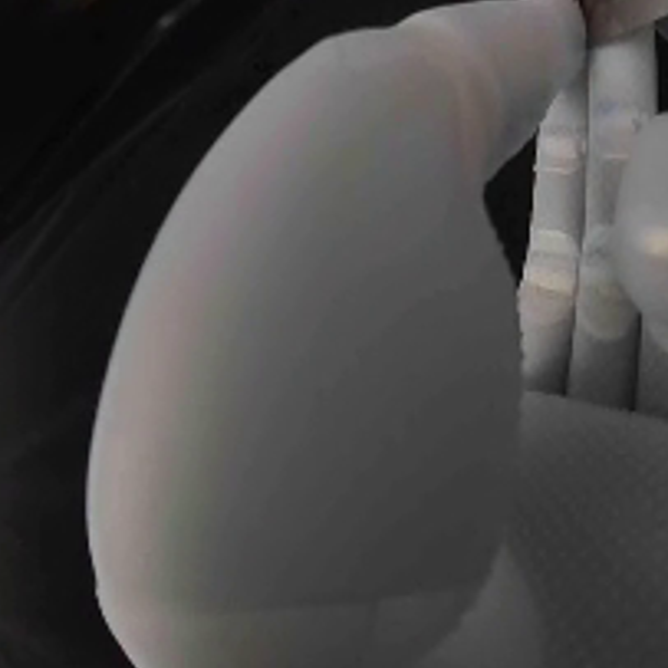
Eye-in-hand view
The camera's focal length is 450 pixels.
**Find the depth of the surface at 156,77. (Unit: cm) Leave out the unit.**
121.4

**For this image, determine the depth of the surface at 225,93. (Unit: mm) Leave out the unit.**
1036

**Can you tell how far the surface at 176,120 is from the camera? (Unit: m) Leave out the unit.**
1.102

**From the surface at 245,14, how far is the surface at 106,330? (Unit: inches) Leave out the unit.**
28.9

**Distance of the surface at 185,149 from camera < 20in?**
no

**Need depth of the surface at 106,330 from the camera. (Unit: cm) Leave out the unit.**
101.4

